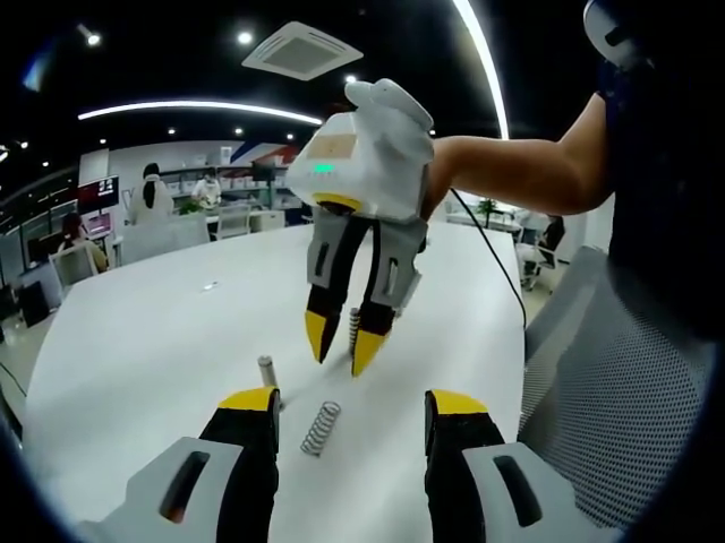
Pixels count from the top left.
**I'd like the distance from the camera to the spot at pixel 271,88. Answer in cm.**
284.7 cm

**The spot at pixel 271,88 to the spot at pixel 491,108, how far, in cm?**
373.3 cm

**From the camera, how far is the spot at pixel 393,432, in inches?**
6.7 in

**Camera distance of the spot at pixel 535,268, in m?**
2.718 m

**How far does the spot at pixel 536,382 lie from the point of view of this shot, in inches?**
9.3 in

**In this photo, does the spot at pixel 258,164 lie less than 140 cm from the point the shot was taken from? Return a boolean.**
false

